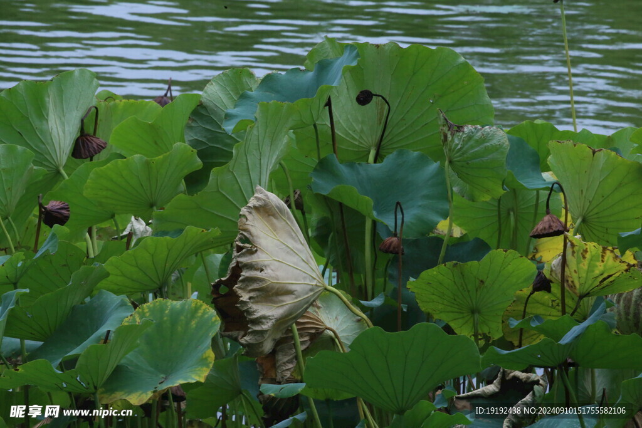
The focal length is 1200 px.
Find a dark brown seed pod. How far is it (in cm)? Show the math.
Position in the image: (549, 227)
Opposite edges: (530, 233), (562, 222)
Span in the image = sqrt((562 - 530)**2 + (233 - 222)**2) = 34 px
Actual span ~ 8.5 cm
Depth = focal length * actual span / span in the image = 1200 * 8.5 / 34 = 300.0 cm
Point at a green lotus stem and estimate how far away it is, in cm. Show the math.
Position in the image: (450, 213)
Opposite edges: (441, 263), (447, 158)
Span in the image = sqrt((447 - 441)**2 + (263 - 158)**2) = 105 px
Actual span ~ 27.5 cm
Depth = focal length * actual span / span in the image = 1200 * 27.5 / 105 = 314.3 cm
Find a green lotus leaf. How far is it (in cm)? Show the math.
Position in the image: (405, 96)
Opposite edges: (331, 100), (486, 95)
Span in the image = sqrt((486 - 331)**2 + (100 - 95)**2) = 155 px
Actual span ~ 43.2 cm
Depth = focal length * actual span / span in the image = 1200 * 43.2 / 155 = 334.5 cm
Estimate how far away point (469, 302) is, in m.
3.04
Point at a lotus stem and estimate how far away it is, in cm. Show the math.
Position in the image: (399, 259)
Opposite edges: (399, 330), (400, 202)
Span in the image = sqrt((400 - 399)**2 + (330 - 202)**2) = 128 px
Actual span ~ 32.0 cm
Depth = focal length * actual span / span in the image = 1200 * 32.0 / 128 = 300.0 cm
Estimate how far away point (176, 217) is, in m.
3.12
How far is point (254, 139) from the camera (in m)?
3.03
